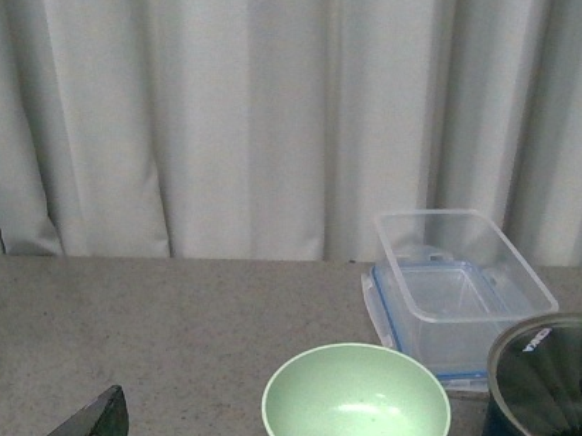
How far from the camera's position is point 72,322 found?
59.5cm

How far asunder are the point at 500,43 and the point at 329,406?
412mm

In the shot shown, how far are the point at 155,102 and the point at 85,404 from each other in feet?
1.08

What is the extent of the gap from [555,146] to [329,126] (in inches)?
10.34

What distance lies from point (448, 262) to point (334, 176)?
17.4cm

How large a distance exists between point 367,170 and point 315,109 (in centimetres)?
9.4

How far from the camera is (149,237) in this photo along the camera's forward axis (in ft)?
2.28

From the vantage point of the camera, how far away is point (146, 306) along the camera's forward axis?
617 mm

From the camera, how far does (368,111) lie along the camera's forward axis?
628 mm

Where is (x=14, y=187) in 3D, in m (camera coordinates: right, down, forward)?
(-0.316, -0.034, 0.655)

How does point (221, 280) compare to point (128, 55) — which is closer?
point (128, 55)

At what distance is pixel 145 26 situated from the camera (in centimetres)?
60.0

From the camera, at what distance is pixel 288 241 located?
69.6 centimetres

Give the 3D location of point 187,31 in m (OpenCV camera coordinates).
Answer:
(-0.104, -0.187, 0.591)

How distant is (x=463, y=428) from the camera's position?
1.449 ft

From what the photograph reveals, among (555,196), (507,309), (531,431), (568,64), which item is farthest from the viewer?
(555,196)

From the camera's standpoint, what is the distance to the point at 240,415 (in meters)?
0.46

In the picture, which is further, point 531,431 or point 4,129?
point 4,129

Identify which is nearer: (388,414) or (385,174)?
(388,414)

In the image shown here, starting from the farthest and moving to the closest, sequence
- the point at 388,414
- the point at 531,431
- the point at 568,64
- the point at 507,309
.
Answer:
1. the point at 568,64
2. the point at 507,309
3. the point at 388,414
4. the point at 531,431

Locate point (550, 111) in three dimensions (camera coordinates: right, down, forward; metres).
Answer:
(0.294, -0.120, 0.645)

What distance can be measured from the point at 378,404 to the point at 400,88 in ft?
1.10

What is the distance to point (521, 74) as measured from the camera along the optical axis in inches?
23.65
